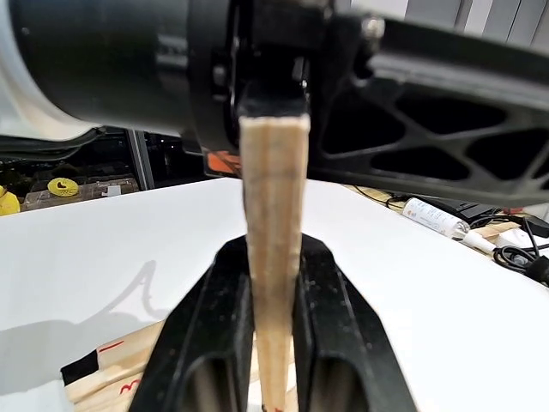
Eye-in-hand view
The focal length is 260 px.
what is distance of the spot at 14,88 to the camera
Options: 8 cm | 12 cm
8 cm
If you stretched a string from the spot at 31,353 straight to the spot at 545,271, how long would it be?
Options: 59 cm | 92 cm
59 cm
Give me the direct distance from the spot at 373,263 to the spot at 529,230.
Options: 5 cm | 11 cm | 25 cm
25 cm
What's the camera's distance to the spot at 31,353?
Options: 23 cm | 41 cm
23 cm
